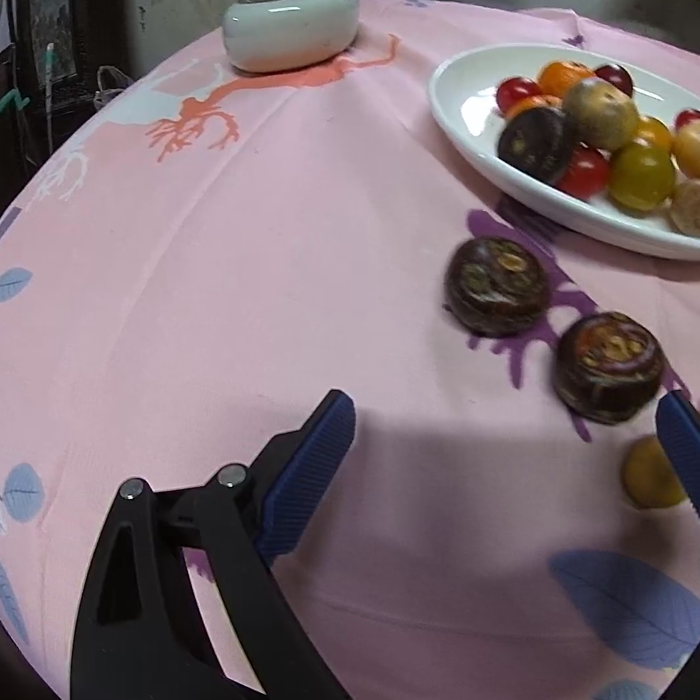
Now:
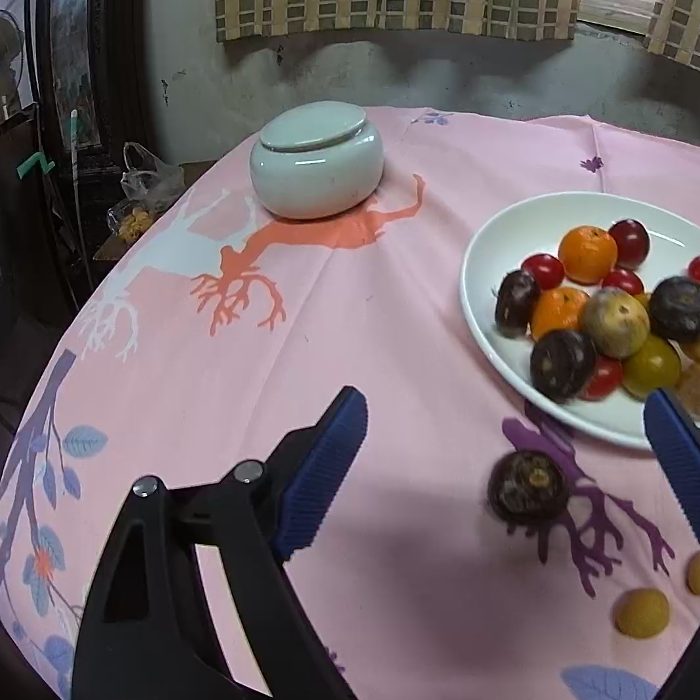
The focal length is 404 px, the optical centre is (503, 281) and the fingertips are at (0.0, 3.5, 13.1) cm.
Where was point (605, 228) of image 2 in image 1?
[588, 67]
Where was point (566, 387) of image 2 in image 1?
[545, 163]
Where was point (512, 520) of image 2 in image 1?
[476, 329]
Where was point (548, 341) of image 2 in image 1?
[522, 120]
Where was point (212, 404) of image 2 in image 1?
[145, 219]
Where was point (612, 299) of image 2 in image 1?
[596, 86]
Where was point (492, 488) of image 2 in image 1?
[451, 276]
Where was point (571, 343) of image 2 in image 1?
[551, 116]
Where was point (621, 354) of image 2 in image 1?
[608, 142]
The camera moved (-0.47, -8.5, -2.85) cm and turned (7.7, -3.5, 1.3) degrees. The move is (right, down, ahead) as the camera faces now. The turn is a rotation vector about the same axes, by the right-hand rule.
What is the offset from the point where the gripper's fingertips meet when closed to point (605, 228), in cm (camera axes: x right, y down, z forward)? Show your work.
Same point in image 1: (588, 67)
Lens distortion: too large to triangulate
Depth ≈ 36.3 cm
Right of the camera ≈ 9.4 cm
Down from the camera ≈ -4.9 cm
From the fingertips = (right, down, depth) - fingertips = (9.4, -4.9, 36.3) - (0.0, 3.5, 13.1) = (9.4, -8.4, 23.2) cm
Between the fingers? no
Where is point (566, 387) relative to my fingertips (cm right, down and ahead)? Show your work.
Same point in image 1: (545, 163)
Lens distortion: small
With the camera's turn undone = (545, 163) rotated by (-7.7, 3.5, -1.3) degrees = (567, 218)
Parallax in y = 218 - 387 = -169 px
Pixels from centre = 218 - 281 = -63 px
Depth = (focal length · move down - pixels from centre · move ahead) / parallax = (404 · (-8.5) - (-63) · (-2.85)) / (-169) = (-3434 - 179.55) / (-169) = -3613.55 / (-169) = 21.4 cm
Right of the camera ≈ 3.4 cm
Down from the camera ≈ 5.8 cm
From the fingertips = (right, down, depth) - fingertips = (3.4, 5.8, 21.4) - (0.0, 3.5, 13.1) = (3.4, 2.3, 8.3) cm
Between the fingers? no
